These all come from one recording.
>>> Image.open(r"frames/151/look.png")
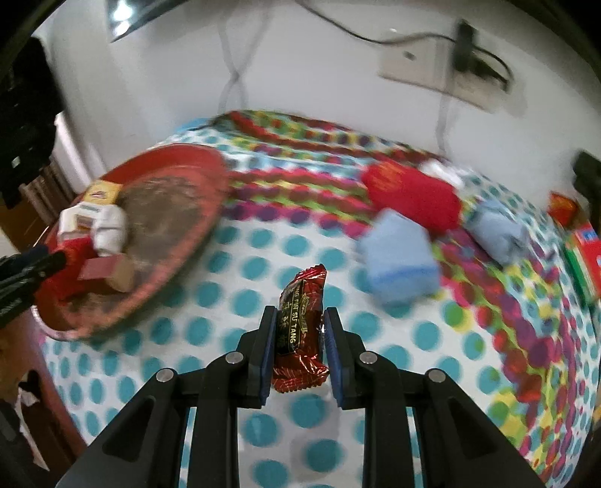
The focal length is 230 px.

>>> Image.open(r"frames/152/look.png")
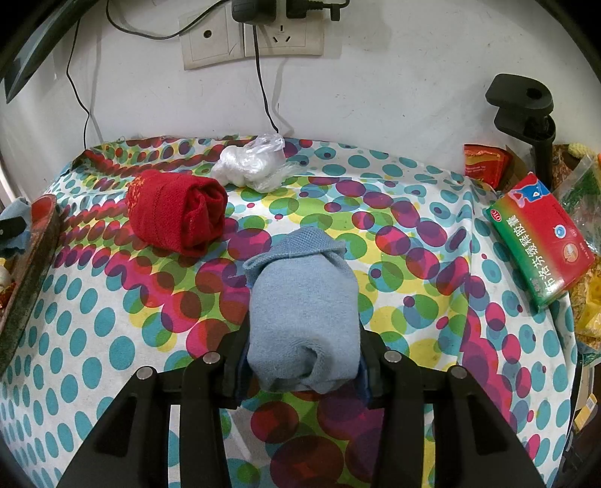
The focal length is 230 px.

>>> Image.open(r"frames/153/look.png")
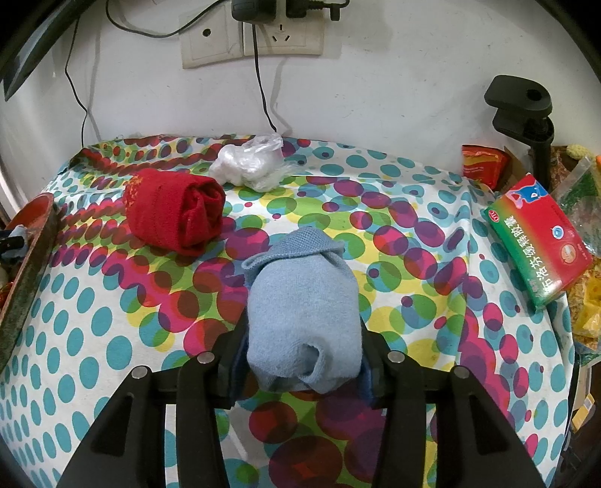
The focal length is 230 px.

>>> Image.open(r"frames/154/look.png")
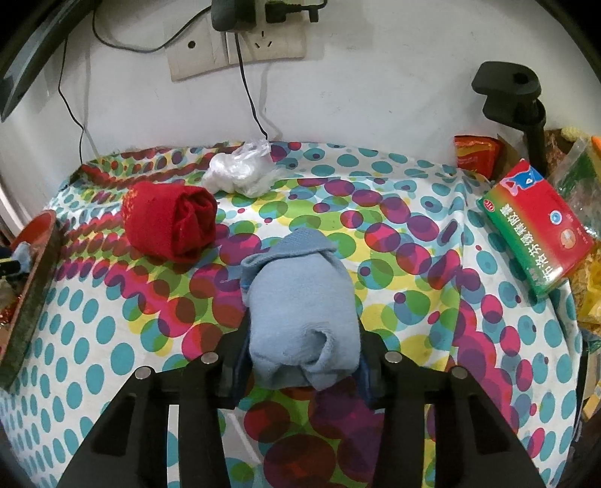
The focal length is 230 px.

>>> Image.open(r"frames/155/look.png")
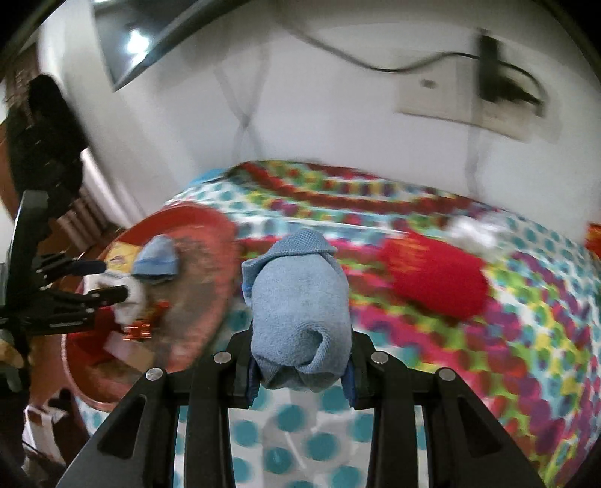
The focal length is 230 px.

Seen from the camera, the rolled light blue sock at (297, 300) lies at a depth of 3.3 in.
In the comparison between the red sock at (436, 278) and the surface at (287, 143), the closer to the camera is the red sock at (436, 278).
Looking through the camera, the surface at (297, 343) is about 2.8 in away.
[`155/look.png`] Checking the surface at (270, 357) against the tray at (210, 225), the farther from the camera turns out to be the tray at (210, 225).
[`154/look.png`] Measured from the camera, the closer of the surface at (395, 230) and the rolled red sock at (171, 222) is the rolled red sock at (171, 222).
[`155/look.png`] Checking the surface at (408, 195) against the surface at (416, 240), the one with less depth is the surface at (416, 240).
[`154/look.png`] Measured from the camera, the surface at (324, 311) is 3.2 in away.
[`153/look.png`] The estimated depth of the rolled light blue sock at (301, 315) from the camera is 3.2 in.
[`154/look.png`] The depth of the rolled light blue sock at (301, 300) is 3.3 in.
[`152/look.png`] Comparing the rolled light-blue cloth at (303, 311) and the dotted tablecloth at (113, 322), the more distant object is the dotted tablecloth.
